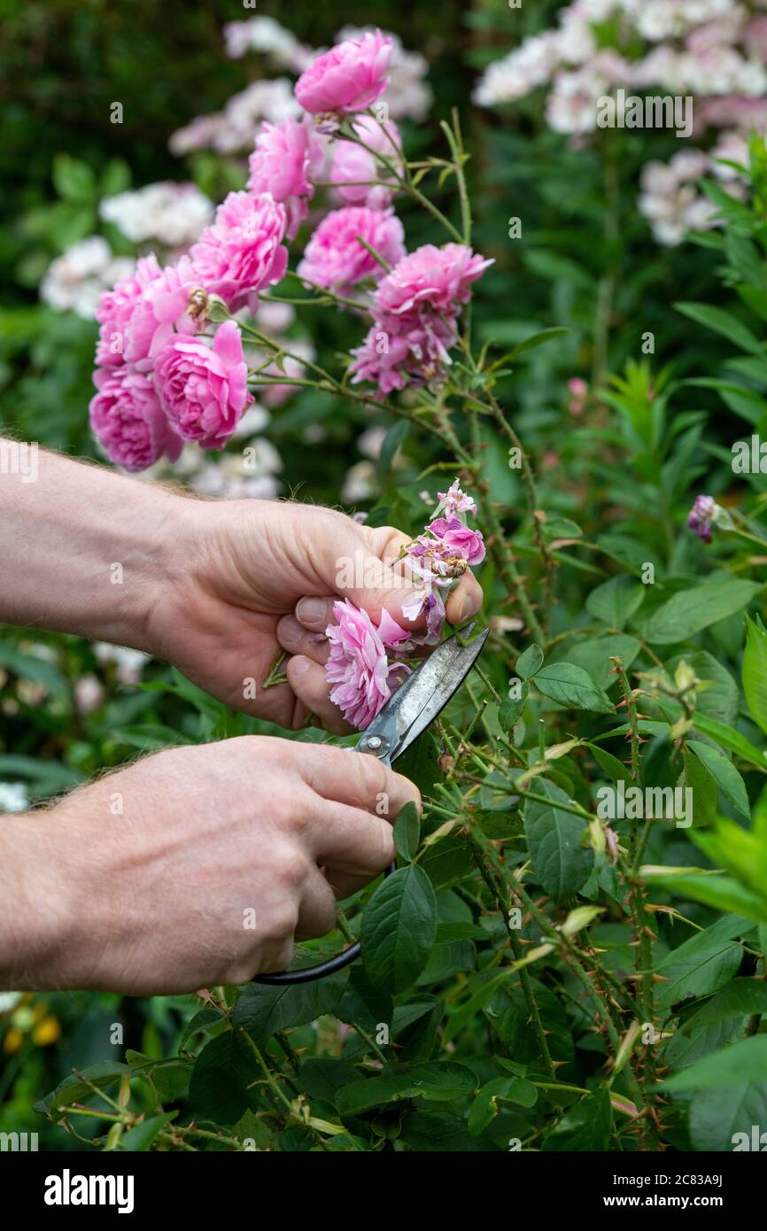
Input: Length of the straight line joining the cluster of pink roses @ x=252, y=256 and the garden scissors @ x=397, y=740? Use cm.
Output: It comes to 25.6 cm.
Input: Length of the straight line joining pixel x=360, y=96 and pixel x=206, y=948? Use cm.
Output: It comes to 43.0 cm.
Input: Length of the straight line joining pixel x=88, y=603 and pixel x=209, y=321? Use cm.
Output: It comes to 15.3 cm.
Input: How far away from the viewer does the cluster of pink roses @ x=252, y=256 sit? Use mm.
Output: Close to 895 mm.
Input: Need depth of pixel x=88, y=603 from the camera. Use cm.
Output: Pixel x=88, y=603 sits about 93.3 cm away.
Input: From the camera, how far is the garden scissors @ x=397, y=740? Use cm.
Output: 79.0 cm.
